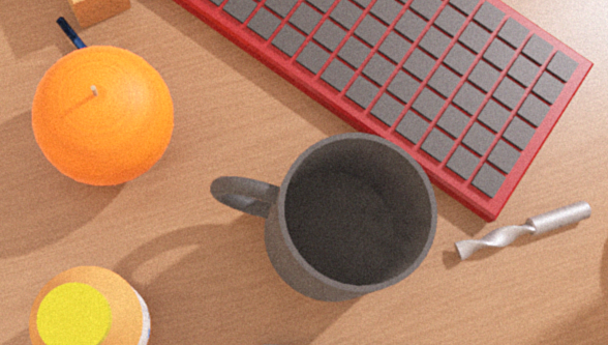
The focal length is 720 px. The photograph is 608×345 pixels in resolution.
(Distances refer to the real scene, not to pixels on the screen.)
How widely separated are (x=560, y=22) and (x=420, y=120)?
0.442ft

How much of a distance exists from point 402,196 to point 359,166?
32 millimetres

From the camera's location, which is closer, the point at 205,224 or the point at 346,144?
the point at 346,144

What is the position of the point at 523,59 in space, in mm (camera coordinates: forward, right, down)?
(479, 141, -73)

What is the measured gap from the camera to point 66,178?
433 millimetres

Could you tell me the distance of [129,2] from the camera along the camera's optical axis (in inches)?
17.99

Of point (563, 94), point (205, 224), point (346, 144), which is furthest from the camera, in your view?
point (563, 94)

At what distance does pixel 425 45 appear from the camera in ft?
1.545

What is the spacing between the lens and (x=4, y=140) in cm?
43.3

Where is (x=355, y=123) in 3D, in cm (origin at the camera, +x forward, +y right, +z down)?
(45.9, 3.2, -3.1)

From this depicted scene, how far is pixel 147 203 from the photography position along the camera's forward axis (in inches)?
17.20

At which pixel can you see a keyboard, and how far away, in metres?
[378, 42], 0.470 metres

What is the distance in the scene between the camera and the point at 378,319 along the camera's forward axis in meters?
0.441

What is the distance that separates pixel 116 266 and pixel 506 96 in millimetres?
266

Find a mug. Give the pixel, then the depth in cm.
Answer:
[341,216], 44.9 cm

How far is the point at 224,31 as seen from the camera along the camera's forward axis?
0.460 m

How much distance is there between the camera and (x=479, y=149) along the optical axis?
459 millimetres

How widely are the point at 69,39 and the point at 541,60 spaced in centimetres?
30.4
